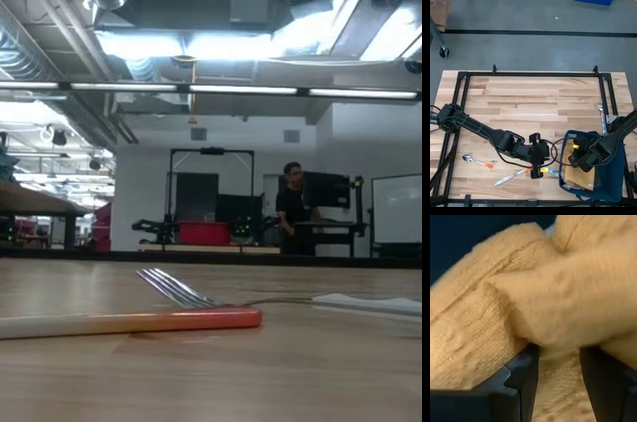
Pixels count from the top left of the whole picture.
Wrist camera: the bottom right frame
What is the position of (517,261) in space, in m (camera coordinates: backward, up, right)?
(-0.092, 0.028, -0.008)

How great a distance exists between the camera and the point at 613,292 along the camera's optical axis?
0.262 feet

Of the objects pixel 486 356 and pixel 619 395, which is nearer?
pixel 619 395

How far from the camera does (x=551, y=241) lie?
0.10 metres

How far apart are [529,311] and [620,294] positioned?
0.136 ft

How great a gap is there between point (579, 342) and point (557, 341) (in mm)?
11

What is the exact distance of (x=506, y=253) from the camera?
0.304 feet

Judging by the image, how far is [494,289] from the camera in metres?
0.09

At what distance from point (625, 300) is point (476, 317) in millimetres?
69

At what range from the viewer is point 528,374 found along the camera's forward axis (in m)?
0.07

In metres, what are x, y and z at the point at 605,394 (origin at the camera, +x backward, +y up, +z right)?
(-0.077, -0.032, 0.030)

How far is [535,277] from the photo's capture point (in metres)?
0.09

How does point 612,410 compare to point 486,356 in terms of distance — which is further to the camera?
point 486,356

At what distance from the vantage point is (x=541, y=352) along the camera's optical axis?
97 millimetres

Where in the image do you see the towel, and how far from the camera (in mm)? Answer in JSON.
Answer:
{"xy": [579, 301], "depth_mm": 83}

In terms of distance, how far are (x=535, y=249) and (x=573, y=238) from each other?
19 mm

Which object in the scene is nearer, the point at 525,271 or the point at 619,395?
the point at 619,395

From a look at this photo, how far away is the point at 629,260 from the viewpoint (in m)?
0.08
